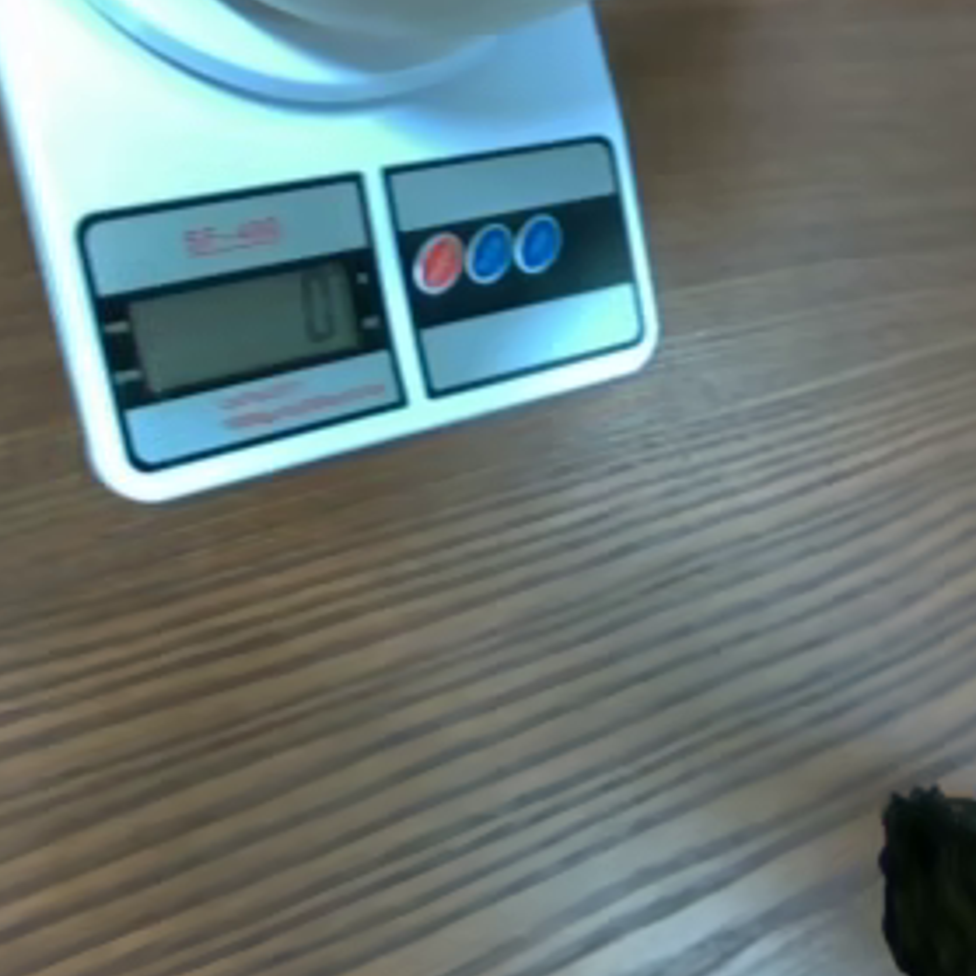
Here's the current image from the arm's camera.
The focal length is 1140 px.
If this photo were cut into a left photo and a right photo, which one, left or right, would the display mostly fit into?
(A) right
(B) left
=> B
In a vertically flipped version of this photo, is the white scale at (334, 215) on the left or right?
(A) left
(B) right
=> A
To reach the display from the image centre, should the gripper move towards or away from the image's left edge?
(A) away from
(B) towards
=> B
